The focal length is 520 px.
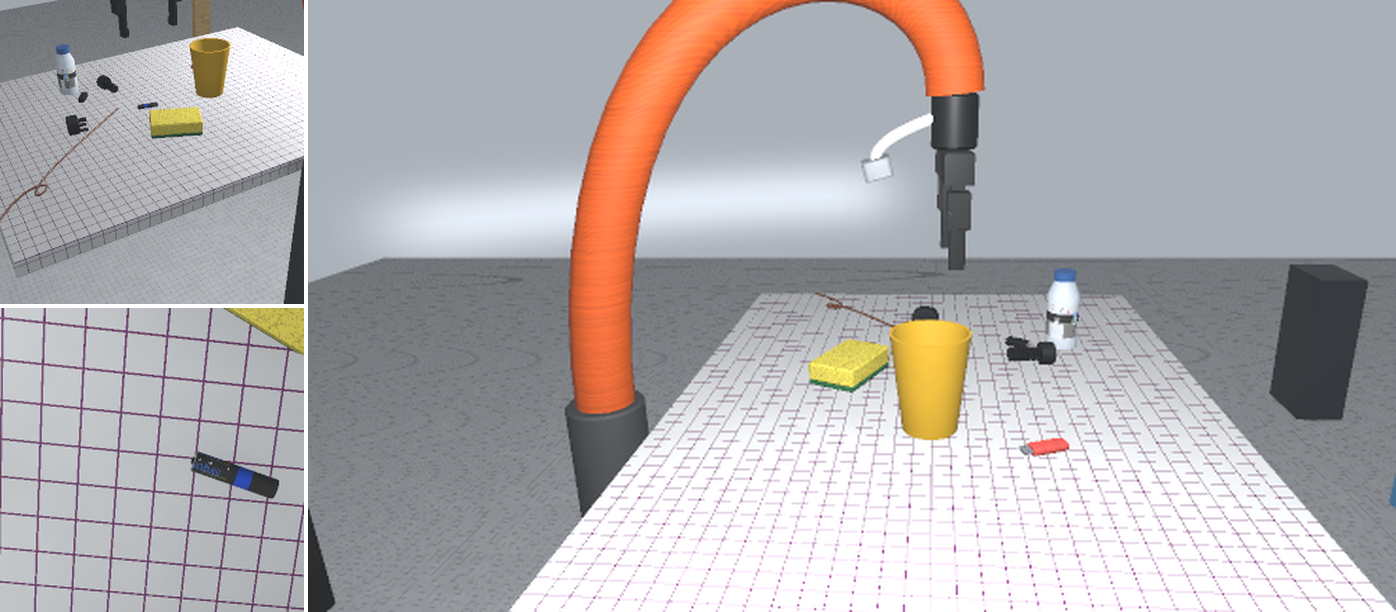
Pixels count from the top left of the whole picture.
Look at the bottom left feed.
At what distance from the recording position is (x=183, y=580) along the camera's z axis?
282mm

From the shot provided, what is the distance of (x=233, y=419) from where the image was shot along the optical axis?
259mm

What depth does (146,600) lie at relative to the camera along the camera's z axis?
11.28 inches

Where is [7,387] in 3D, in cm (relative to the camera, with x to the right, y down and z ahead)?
(-7.0, -3.5, 26.5)

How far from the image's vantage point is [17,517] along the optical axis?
0.922ft

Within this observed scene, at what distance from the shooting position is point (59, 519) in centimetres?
27.9

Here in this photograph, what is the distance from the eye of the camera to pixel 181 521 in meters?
0.27

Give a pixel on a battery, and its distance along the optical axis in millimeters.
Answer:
(235, 475), 255 millimeters

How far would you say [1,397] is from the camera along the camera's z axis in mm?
267

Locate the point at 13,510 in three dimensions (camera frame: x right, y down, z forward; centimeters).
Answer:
(-7.1, 2.6, 28.0)

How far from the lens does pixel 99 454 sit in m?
0.27
